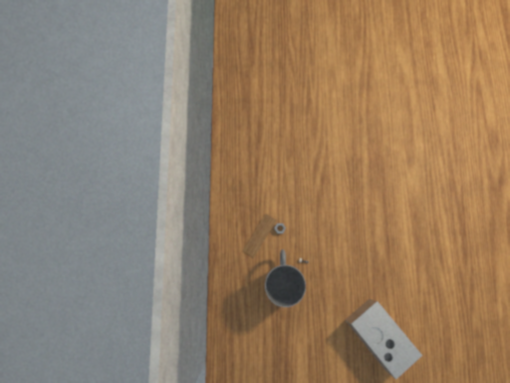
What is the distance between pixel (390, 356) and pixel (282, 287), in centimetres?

29.5 cm.

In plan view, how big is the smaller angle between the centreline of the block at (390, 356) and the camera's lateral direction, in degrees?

51°.

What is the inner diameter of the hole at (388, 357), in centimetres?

2.0 cm.

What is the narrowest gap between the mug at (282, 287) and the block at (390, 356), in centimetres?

13.4 cm.

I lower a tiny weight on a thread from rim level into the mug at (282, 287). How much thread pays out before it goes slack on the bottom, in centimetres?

10.5 cm.

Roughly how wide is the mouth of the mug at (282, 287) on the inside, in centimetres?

8.9 cm.

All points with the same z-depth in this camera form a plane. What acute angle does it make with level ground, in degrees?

11°.

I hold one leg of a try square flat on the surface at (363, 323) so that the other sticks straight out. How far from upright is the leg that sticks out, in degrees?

1°.

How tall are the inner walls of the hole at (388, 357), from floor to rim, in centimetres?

2.1 cm.

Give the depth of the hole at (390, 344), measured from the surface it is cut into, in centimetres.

2.8 cm.

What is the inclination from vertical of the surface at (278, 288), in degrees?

90°.

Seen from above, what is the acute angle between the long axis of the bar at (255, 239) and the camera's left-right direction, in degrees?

59°.

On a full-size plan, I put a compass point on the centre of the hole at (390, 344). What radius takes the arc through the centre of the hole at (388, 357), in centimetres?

2.9 cm.

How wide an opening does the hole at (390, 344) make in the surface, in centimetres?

2.2 cm.

